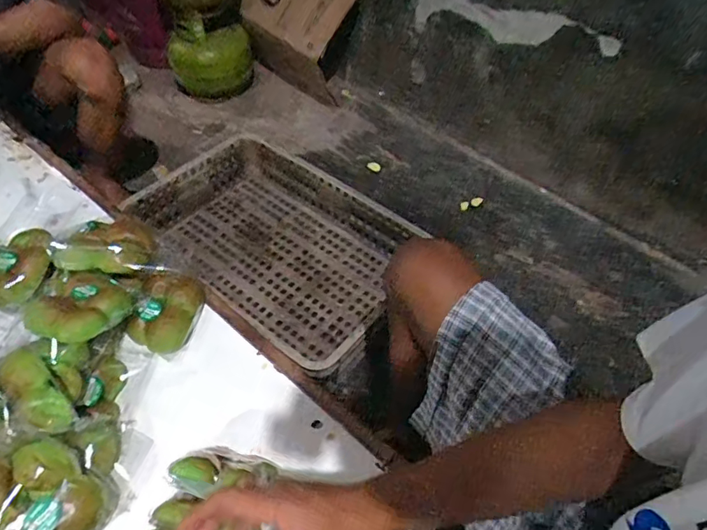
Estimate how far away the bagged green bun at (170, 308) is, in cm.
74.2
